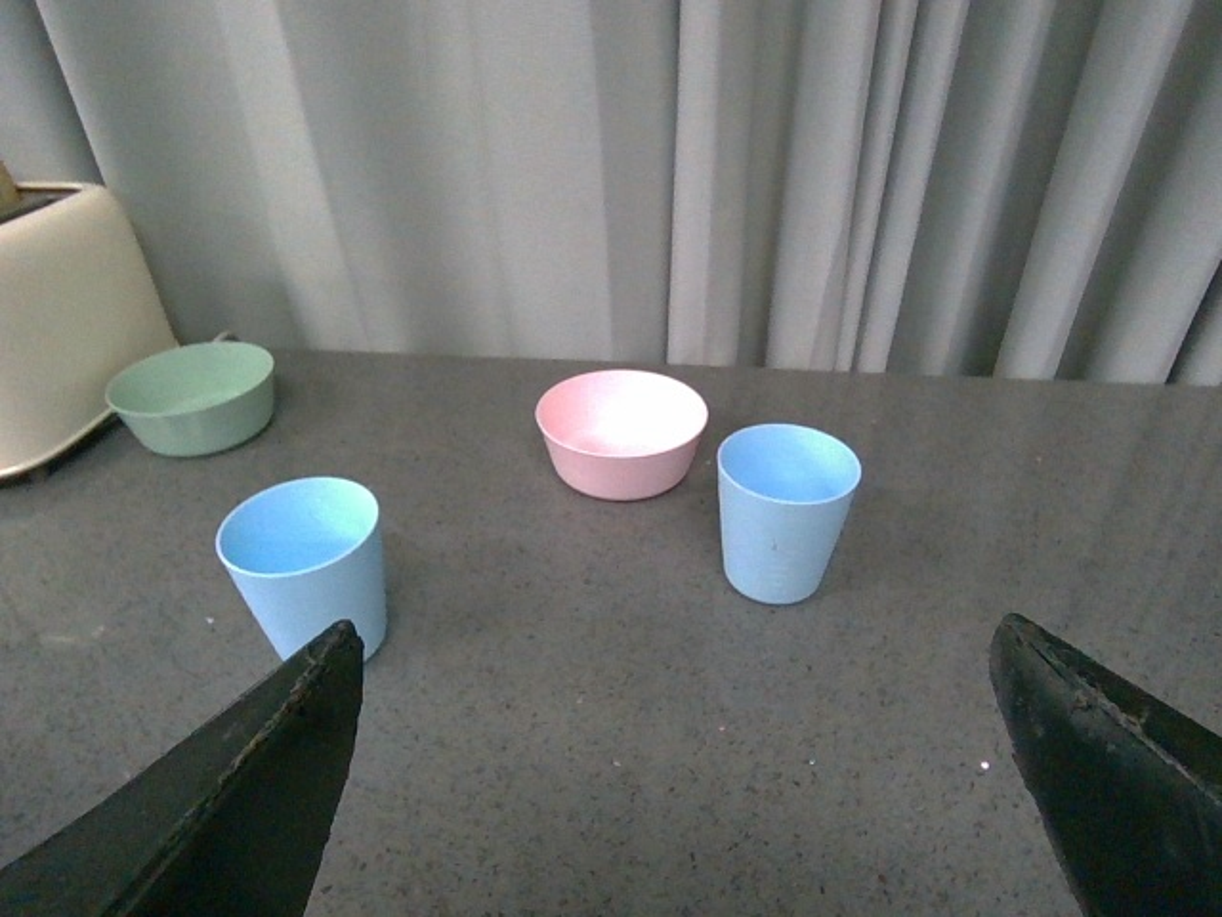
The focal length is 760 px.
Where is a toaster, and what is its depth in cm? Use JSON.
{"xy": [83, 314], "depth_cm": 59.5}
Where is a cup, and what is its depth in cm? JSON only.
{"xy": [787, 478], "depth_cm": 46.0}
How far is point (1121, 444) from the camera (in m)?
0.589
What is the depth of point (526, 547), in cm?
48.4
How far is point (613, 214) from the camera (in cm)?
62.3
